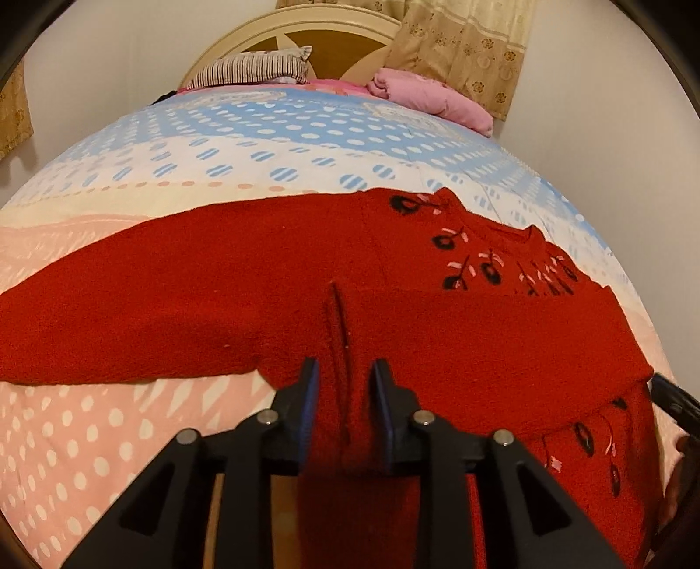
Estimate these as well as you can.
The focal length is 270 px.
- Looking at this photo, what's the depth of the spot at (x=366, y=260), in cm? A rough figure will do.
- approx. 18cm
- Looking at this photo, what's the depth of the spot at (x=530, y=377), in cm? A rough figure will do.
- approx. 13cm
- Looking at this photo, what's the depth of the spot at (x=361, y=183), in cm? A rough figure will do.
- approx. 27cm
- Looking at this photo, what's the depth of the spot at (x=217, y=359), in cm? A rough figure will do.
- approx. 12cm
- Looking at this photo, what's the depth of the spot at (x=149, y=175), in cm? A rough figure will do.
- approx. 23cm
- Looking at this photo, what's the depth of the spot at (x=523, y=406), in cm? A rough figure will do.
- approx. 12cm
